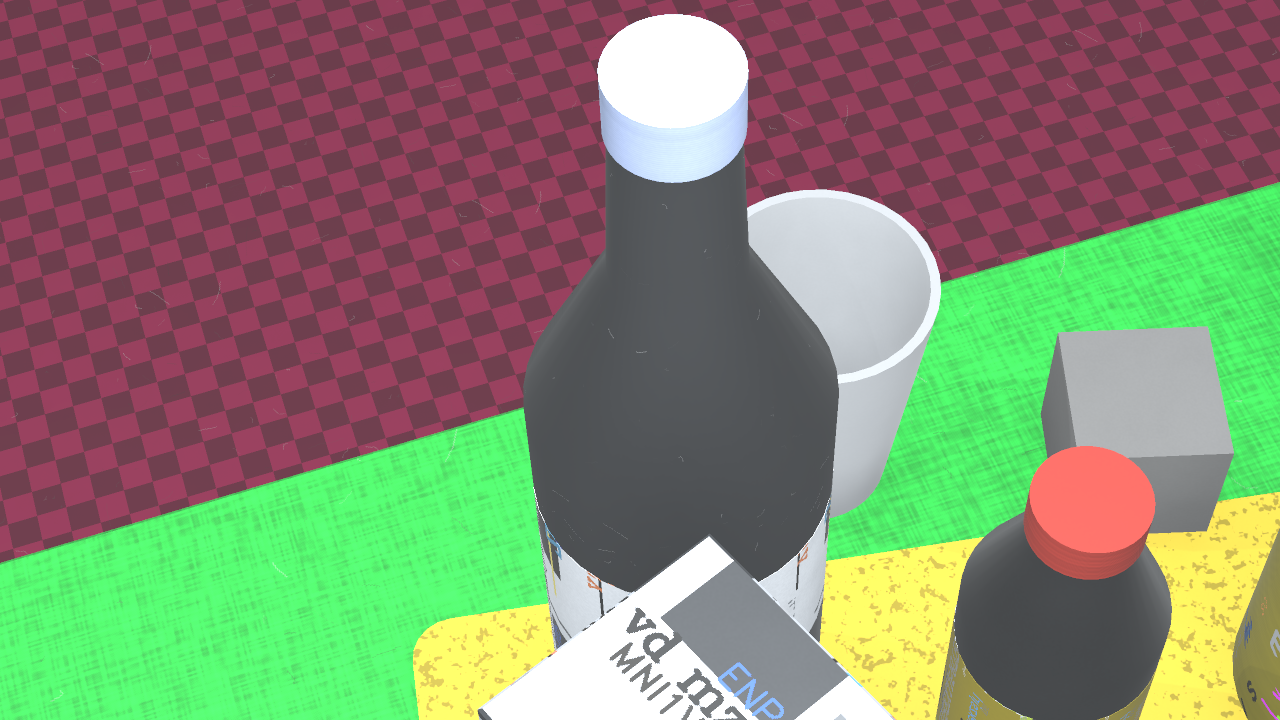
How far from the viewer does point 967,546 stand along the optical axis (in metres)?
0.735

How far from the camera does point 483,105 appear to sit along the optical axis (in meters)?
1.971

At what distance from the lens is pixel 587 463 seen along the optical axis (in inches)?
20.77

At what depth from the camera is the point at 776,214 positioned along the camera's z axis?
70.1 centimetres

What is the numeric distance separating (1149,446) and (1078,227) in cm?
120.6

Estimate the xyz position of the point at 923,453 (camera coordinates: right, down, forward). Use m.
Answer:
(0.094, 0.031, 0.759)

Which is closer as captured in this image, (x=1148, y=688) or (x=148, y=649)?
(x=1148, y=688)

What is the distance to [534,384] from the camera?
0.542 metres

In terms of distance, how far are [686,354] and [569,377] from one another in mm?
34

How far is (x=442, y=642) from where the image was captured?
721mm

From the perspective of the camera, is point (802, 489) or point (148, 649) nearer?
point (802, 489)

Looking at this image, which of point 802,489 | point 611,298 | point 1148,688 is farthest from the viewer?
point 1148,688

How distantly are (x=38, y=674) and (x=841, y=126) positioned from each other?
51.64 inches

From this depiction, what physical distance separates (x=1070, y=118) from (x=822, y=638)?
4.261 ft

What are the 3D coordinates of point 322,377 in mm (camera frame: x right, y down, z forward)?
(-252, 14, 1817)

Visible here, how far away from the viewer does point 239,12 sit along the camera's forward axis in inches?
80.35

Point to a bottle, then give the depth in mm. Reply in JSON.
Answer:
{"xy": [678, 356], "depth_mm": 503}

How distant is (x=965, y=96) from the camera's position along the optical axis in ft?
6.436
